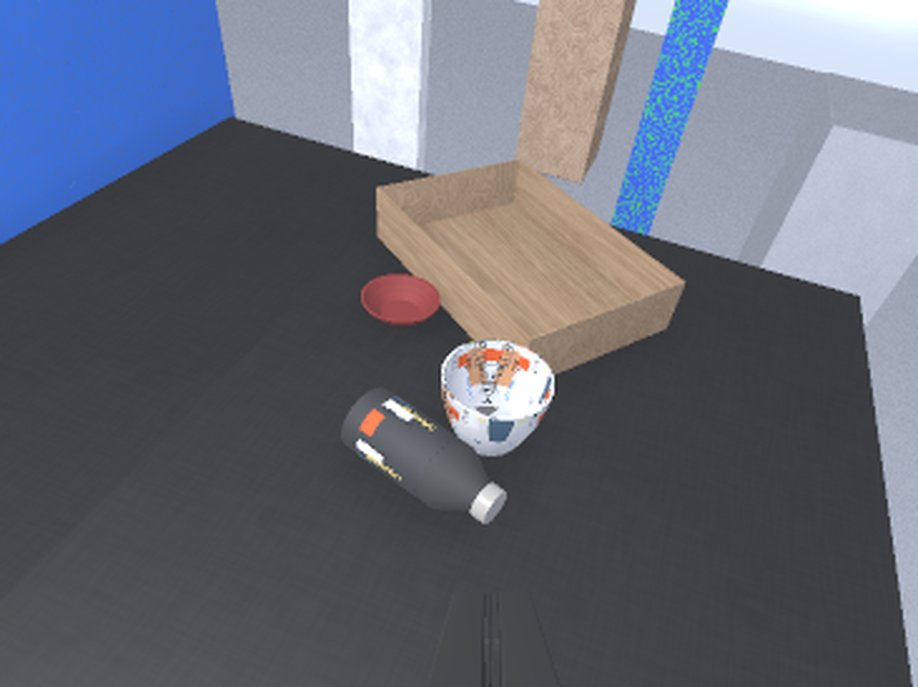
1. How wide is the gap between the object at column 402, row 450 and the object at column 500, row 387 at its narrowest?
0.010 metres
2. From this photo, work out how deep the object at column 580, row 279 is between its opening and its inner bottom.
0.062 metres
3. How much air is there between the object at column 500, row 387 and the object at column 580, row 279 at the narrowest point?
0.018 metres
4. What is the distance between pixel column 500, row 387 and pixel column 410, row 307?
0.165 metres
